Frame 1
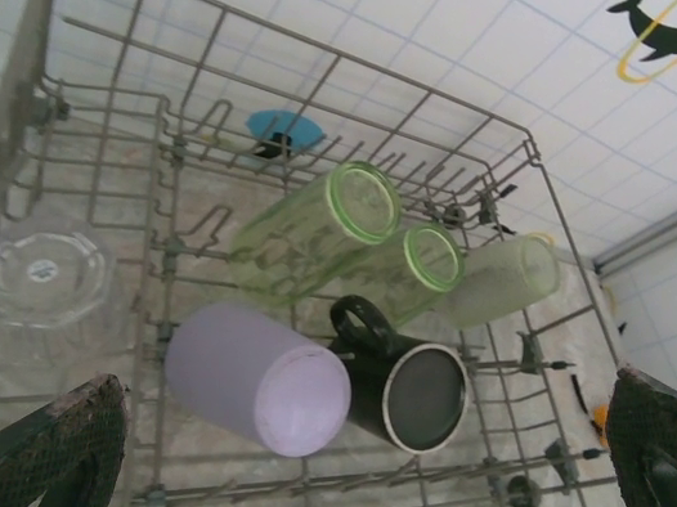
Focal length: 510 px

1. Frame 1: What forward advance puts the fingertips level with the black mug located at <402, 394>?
19.1 centimeters
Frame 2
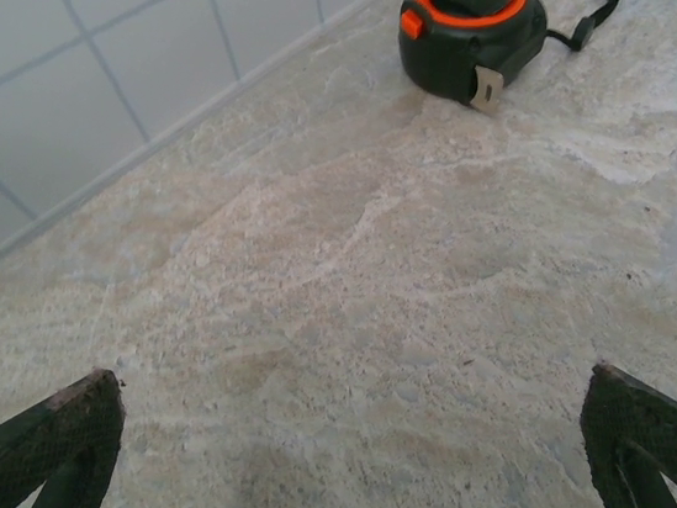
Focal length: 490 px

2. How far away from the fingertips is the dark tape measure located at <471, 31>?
14.4 centimeters
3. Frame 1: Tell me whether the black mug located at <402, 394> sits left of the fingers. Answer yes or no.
No
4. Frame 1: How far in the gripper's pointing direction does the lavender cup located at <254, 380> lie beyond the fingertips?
13.1 centimeters
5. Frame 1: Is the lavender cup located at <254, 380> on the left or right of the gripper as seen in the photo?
Left
